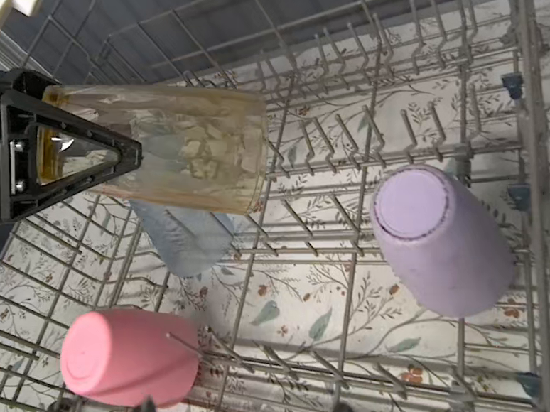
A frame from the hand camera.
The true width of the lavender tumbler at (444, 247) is 0.066 meters.
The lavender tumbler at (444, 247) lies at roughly 0.277 meters from the camera.
